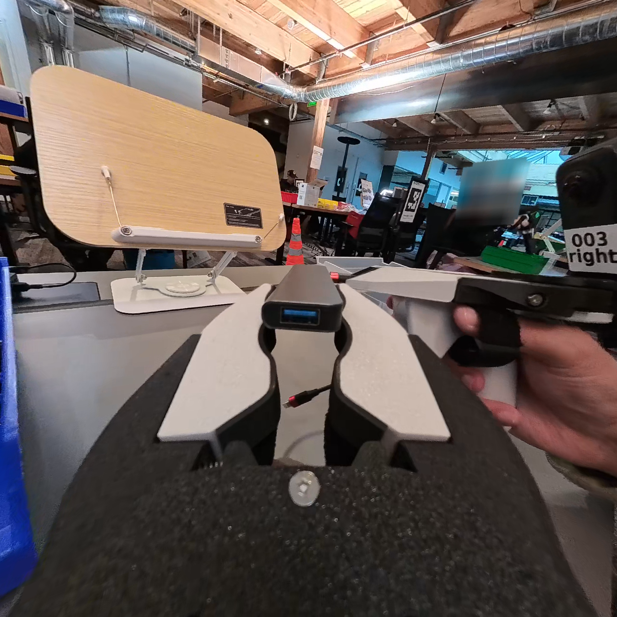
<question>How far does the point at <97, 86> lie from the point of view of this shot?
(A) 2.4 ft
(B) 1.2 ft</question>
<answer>B</answer>
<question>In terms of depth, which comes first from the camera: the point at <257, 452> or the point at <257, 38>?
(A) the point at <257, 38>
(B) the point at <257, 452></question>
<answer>B</answer>
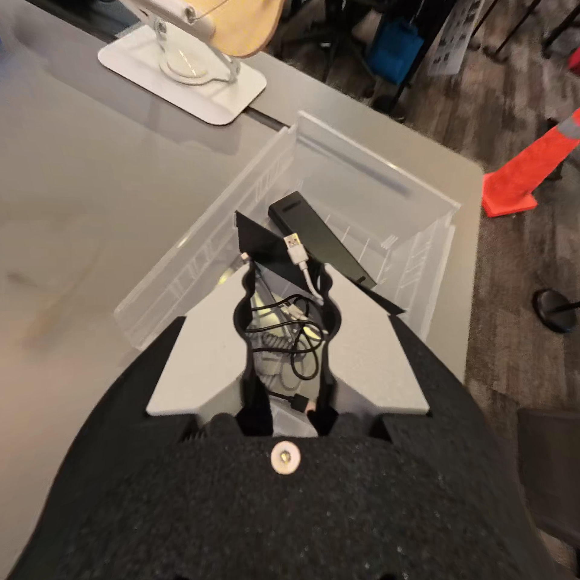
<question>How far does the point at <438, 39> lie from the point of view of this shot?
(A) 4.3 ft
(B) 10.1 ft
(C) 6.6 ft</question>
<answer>C</answer>
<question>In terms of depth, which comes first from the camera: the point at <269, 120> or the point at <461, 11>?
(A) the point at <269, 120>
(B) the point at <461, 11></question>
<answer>A</answer>
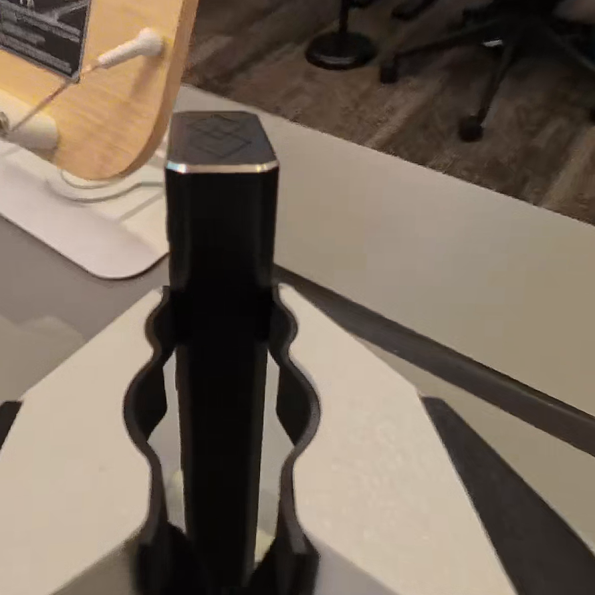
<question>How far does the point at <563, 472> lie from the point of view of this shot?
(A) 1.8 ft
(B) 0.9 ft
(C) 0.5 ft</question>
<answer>B</answer>
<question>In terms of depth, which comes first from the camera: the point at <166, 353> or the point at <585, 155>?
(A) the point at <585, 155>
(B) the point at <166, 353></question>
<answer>B</answer>
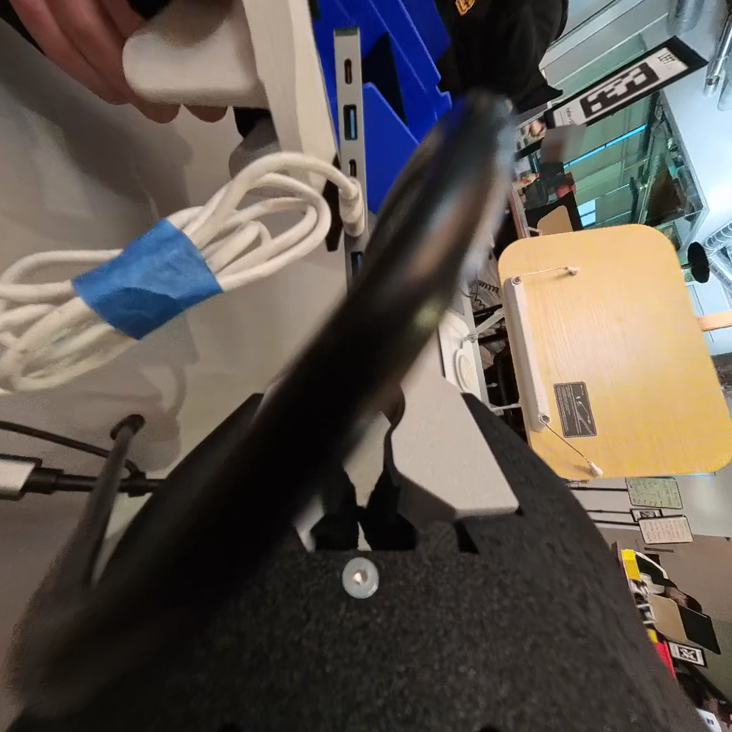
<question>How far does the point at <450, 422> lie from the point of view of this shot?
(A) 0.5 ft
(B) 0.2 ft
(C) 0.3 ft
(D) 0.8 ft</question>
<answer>C</answer>
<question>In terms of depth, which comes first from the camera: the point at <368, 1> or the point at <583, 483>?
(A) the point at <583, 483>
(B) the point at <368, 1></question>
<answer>B</answer>
